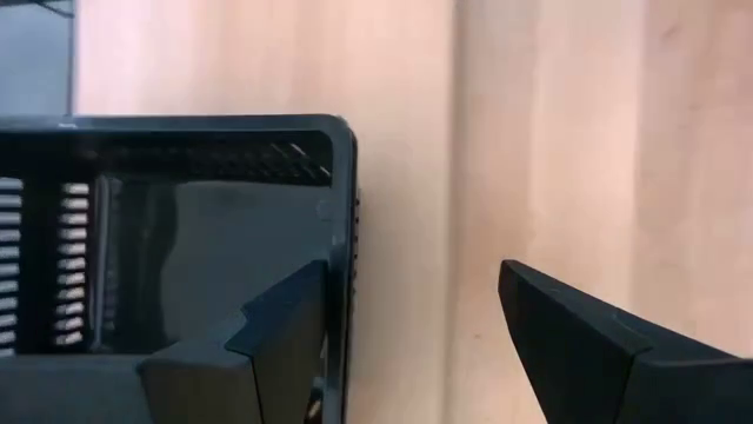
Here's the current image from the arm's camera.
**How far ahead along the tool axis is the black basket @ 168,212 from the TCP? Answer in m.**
0.079

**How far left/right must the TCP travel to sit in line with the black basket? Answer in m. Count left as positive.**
+0.115

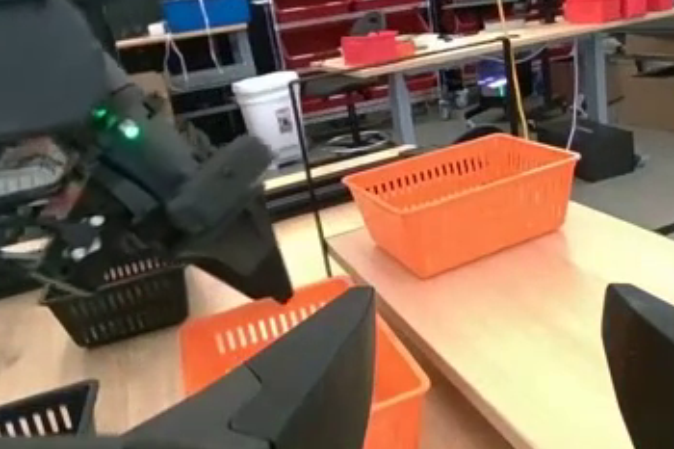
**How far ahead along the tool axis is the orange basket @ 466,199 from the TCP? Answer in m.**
0.313

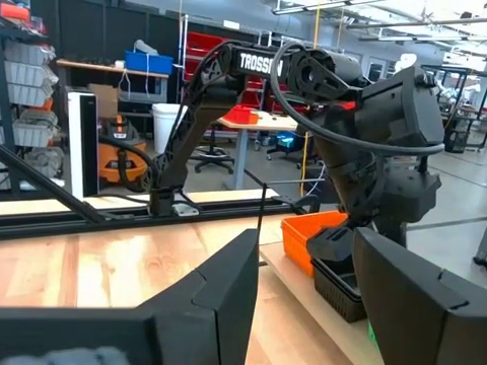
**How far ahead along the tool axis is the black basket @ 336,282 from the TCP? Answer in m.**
0.296

